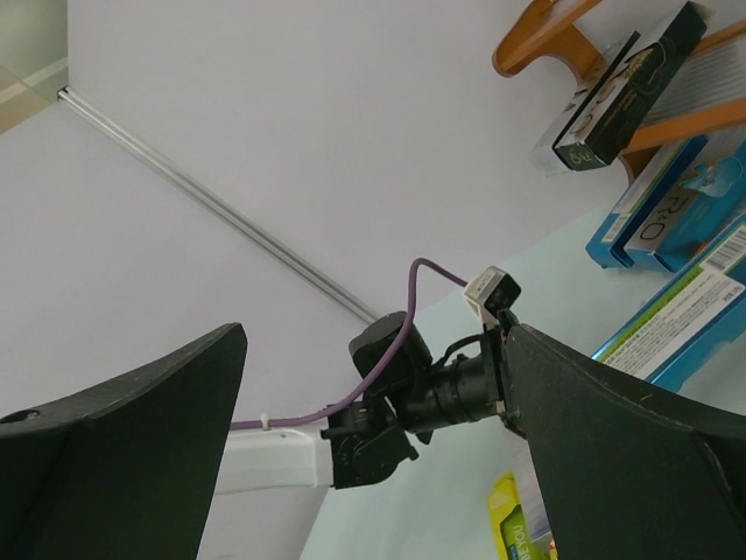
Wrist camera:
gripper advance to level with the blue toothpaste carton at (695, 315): 10.8 centimetres
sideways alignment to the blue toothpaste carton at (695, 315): 21.0 centimetres to the right
